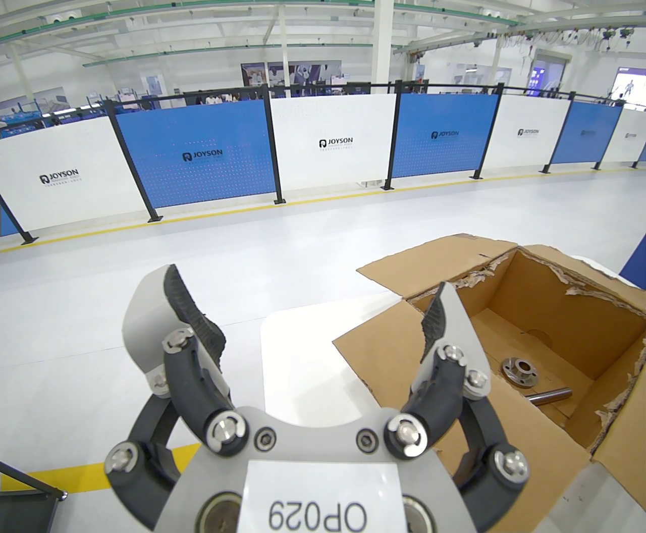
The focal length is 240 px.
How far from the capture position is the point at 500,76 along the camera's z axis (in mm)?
7374

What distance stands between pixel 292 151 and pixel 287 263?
56.76 inches

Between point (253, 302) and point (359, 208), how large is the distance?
1.76 metres

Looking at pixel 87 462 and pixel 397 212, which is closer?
pixel 87 462

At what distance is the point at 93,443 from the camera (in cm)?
86.7

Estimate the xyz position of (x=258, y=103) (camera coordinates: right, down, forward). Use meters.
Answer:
(-0.538, -1.646, 2.290)

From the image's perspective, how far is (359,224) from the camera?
2378mm

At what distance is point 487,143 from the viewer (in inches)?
123.23

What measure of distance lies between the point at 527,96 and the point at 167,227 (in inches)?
188.32

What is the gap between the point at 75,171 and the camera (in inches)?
86.75

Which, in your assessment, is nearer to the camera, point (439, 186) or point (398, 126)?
point (398, 126)

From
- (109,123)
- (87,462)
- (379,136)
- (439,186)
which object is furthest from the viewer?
(439,186)

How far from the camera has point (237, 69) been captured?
678.4 centimetres

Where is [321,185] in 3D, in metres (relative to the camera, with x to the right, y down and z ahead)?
(0.094, -1.034, 2.866)

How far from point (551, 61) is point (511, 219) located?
9.55 m

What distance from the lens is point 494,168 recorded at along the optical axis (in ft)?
11.64

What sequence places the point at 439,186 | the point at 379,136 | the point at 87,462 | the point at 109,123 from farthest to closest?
the point at 439,186
the point at 379,136
the point at 109,123
the point at 87,462

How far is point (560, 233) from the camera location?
84.83 inches

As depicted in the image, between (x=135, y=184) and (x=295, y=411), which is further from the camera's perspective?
(x=135, y=184)

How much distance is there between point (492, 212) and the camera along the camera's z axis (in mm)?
2550

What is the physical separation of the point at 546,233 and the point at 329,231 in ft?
6.75

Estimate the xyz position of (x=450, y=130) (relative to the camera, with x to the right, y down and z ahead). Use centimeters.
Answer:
(169.5, -176.4, 290.3)

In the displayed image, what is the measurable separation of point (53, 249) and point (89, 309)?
1.31 m
